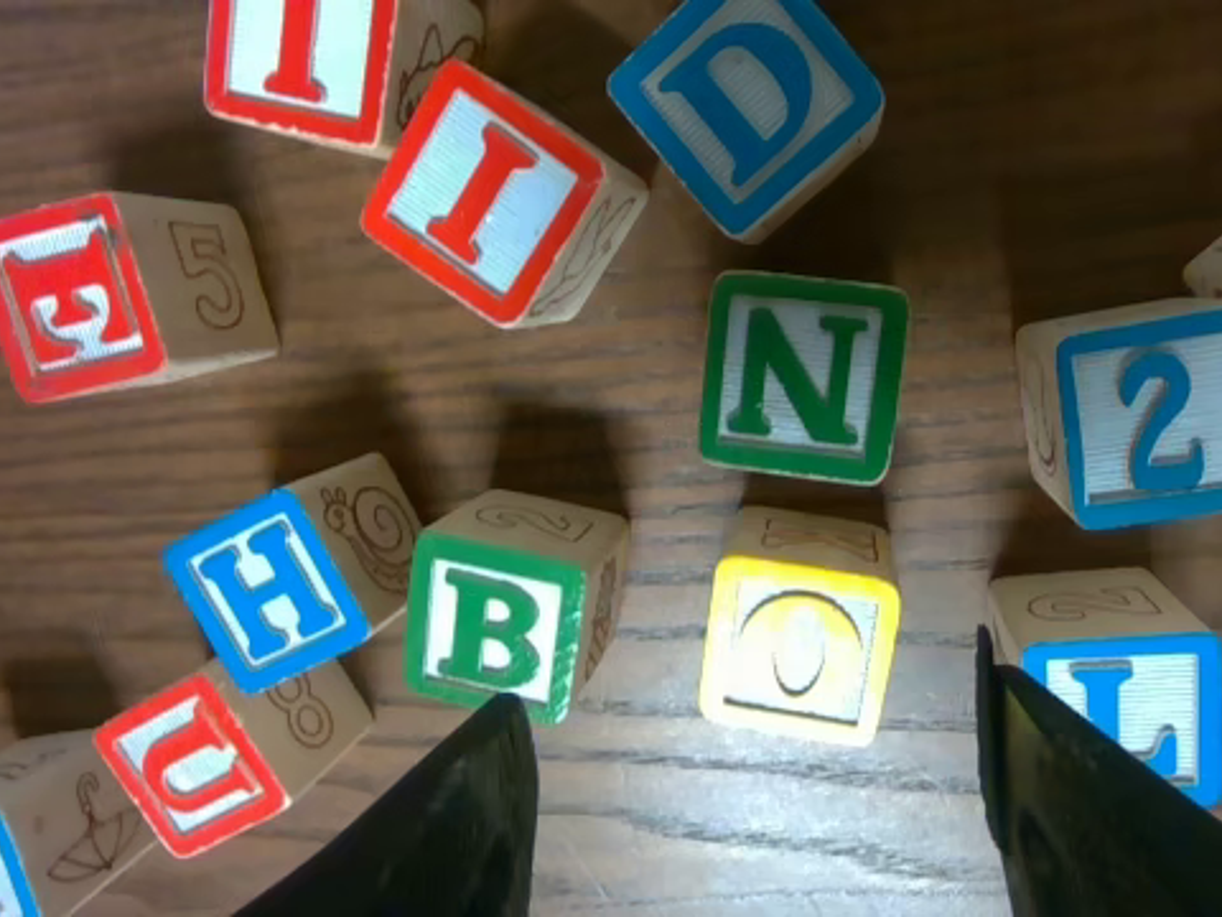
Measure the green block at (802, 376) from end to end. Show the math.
Actual span ≈ 2.9 cm
Opposite edges: (792, 474), (813, 279)
Span in the image = √((813 - 792)² + (474 - 279)²) = 196 px
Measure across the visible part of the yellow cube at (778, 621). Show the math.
Actual span ≈ 2.9 cm
Opposite edges: (711, 610), (894, 641)
Span in the image = √((894 - 711)² + (641 - 610)²) = 186 px
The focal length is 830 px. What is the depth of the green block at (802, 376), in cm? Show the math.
Depth = focal length · actual span / span in the image = 830 · 2.9 / 196 = 12.3 cm
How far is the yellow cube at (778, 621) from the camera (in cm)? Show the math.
Depth = focal length · actual span / span in the image = 830 · 2.9 / 186 = 12.9 cm
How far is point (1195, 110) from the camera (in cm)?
13.8
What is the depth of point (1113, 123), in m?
0.139
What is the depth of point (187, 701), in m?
0.149
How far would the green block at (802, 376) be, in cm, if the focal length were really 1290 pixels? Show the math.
Depth = focal length · actual span / span in the image = 1290 · 2.9 / 196 = 19.1 cm
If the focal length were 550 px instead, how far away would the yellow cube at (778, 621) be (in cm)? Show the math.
Depth = focal length · actual span / span in the image = 550 · 2.9 / 186 = 8.6 cm
